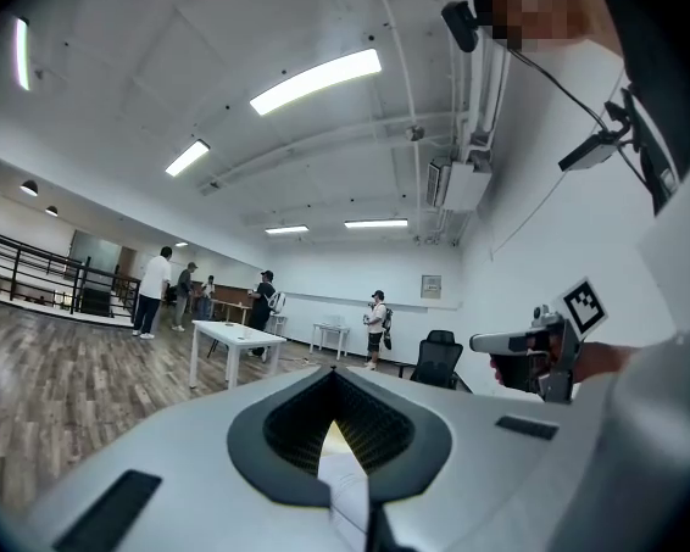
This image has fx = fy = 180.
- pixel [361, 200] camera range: 3.72 meters
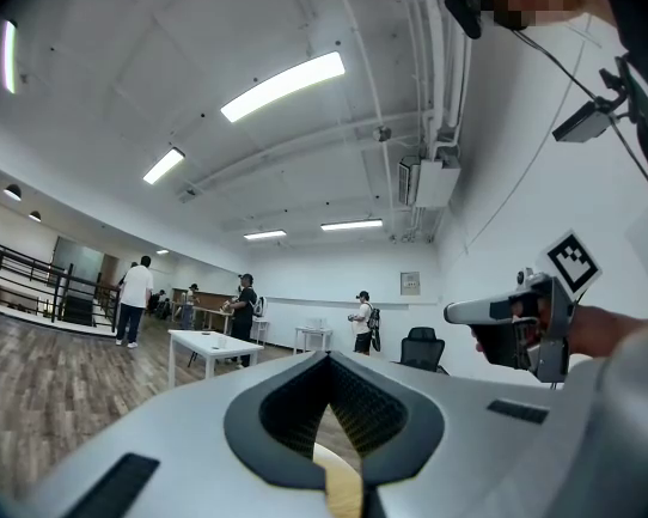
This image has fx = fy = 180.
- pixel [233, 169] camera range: 3.03 meters
